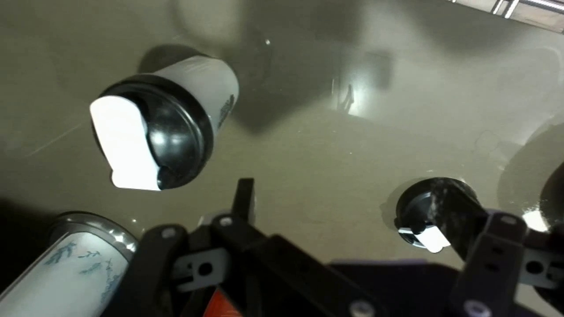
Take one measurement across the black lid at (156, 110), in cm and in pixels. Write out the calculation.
Physical size ≈ 8.8 cm
Endpoints: (134, 75), (198, 174)
Apparent size = √((198 − 134)² + (174 − 75)²) = 118 px
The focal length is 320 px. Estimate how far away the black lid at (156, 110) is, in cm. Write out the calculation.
Distance from the camera = focal length × physical size ÷ apparent size = 320 × 8.8 ÷ 118 = 23.9 cm
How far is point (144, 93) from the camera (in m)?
0.23
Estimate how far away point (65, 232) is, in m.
0.53
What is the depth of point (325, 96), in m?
0.36
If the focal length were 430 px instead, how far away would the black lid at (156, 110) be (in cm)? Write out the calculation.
Distance from the camera = focal length × physical size ÷ apparent size = 430 × 8.8 ÷ 118 = 32.1 cm
